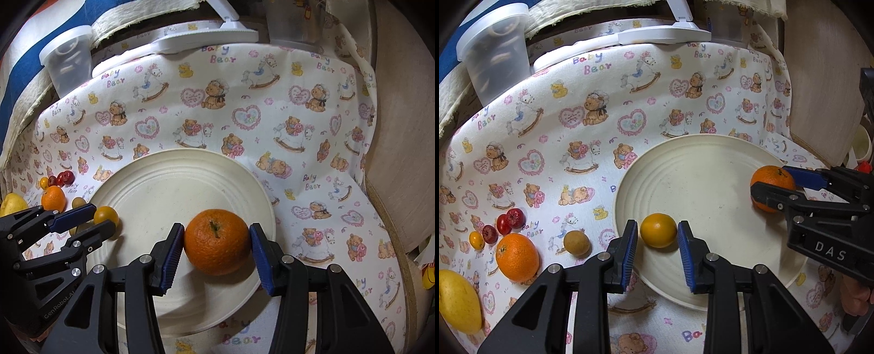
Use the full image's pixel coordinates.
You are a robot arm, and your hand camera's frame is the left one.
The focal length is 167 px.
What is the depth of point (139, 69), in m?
0.146
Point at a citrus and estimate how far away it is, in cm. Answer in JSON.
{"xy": [107, 215], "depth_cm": 13.9}
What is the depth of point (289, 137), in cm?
19.3
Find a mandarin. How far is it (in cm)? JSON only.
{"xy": [216, 241], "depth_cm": 9.6}
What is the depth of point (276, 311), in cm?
9.5
